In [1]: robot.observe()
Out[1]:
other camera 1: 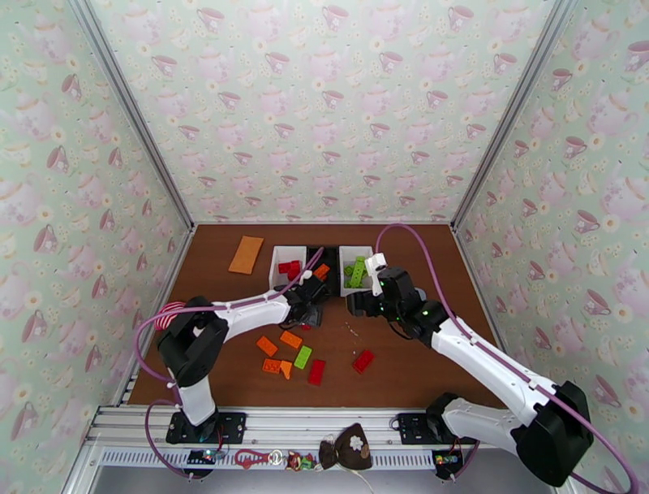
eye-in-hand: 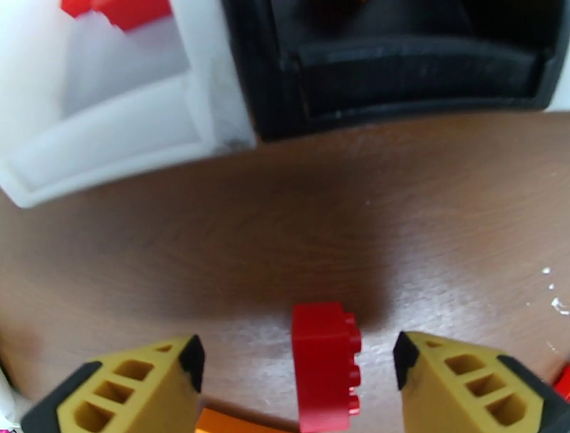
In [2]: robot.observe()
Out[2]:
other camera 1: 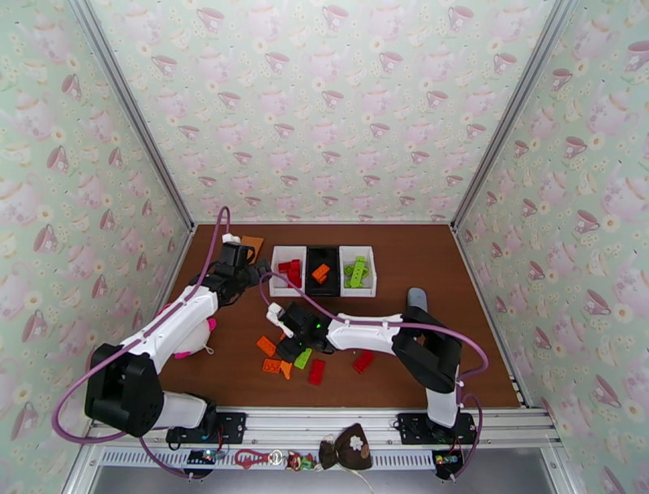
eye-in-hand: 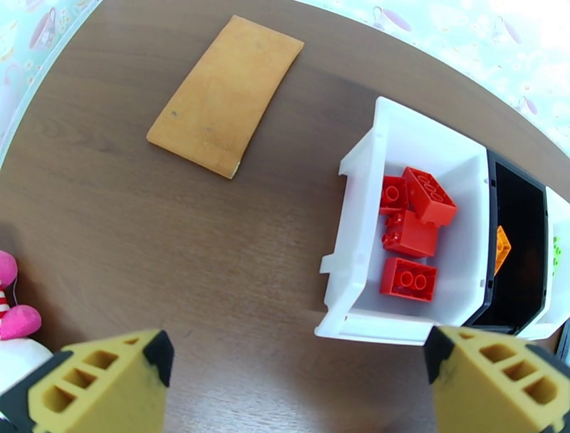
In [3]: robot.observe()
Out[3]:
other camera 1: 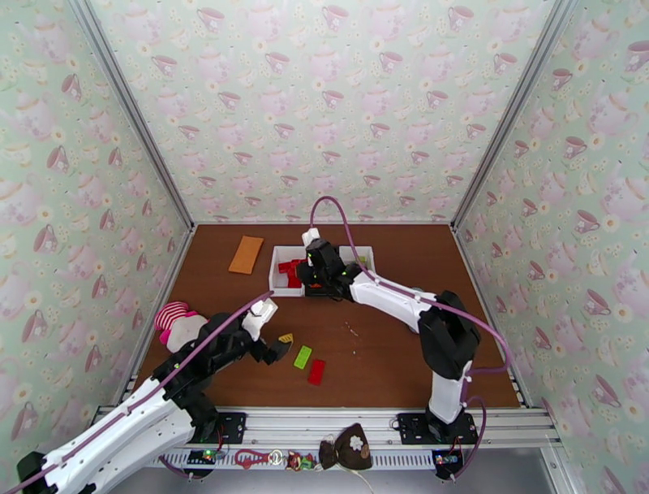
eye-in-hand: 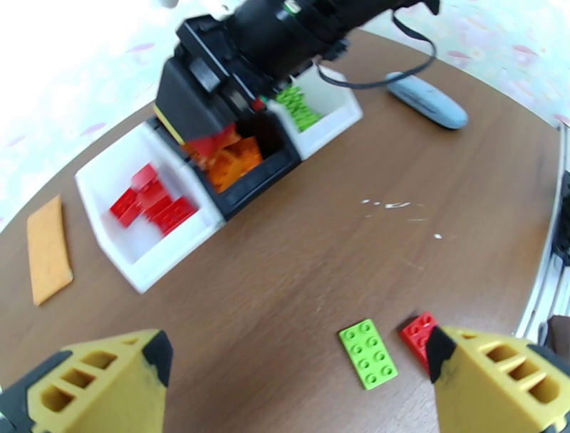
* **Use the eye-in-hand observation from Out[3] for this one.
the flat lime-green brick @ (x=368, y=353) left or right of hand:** right
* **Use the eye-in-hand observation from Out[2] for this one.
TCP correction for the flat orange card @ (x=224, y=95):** left by 61 millimeters, then up by 57 millimeters
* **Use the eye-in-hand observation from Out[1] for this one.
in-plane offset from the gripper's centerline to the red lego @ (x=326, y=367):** right by 9 millimeters, then down by 4 millimeters
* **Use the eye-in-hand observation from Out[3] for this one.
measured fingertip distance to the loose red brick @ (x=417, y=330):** 197 millimeters
